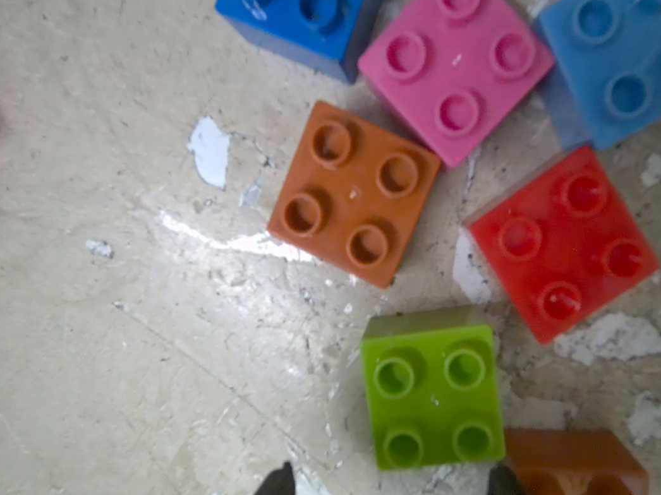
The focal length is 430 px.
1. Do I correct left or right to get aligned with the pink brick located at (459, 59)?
Right.
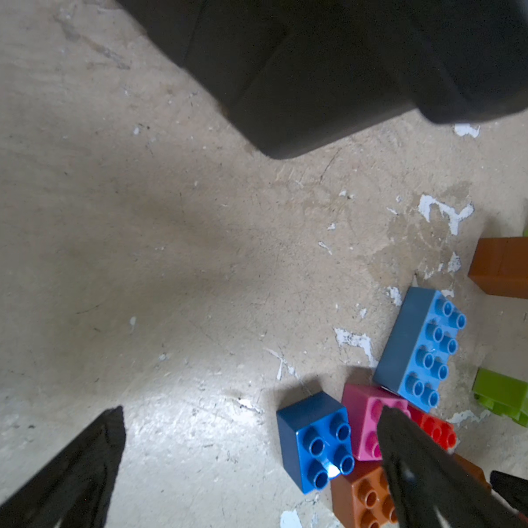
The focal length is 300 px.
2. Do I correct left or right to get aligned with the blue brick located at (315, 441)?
Right.
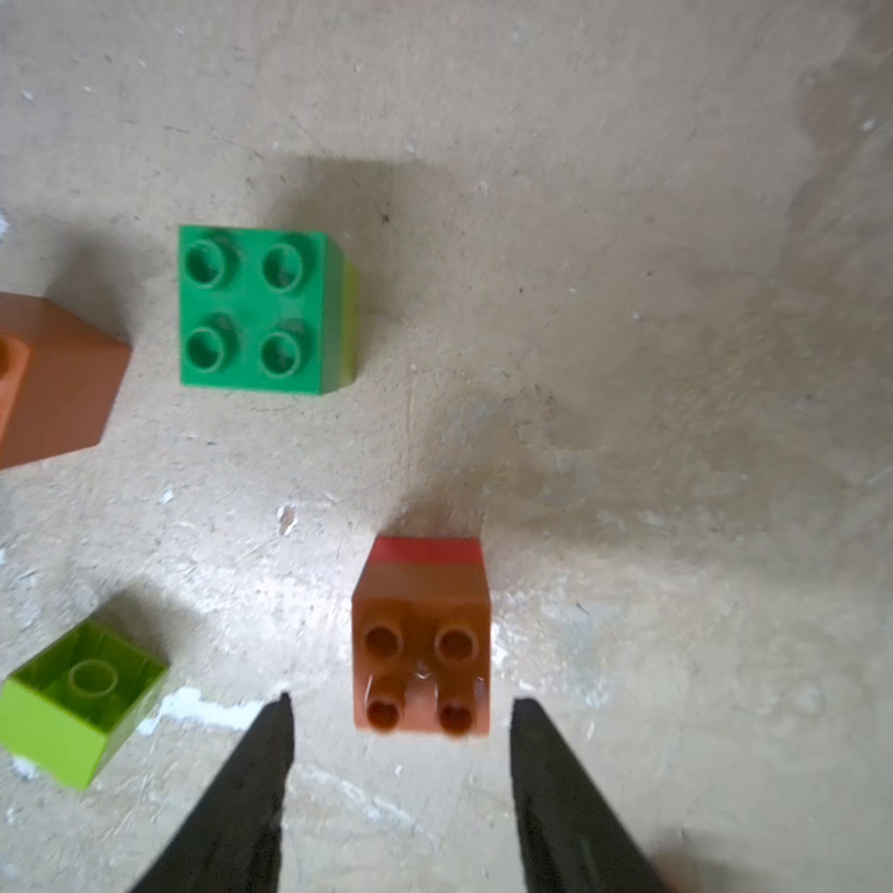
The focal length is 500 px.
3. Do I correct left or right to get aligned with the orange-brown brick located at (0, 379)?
Left.
